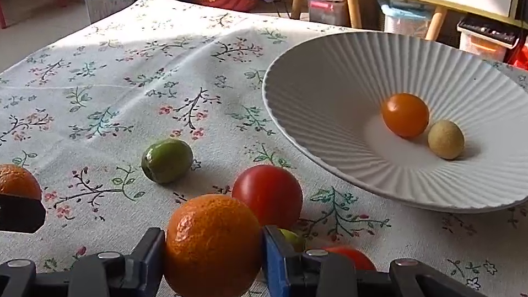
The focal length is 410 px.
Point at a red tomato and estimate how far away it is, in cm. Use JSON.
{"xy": [268, 190], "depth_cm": 20.5}
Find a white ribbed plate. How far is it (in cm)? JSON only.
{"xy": [326, 88], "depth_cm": 28.9}
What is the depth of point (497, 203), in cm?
16.4
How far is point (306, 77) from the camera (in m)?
0.287
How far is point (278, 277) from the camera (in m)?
0.105
